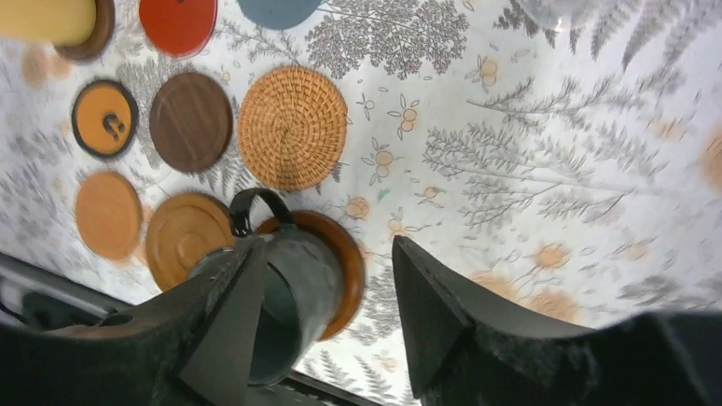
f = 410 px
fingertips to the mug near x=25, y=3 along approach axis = 243 millimetres
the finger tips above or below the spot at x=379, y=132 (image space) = below
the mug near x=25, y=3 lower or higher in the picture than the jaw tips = higher
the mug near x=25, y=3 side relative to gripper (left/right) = left
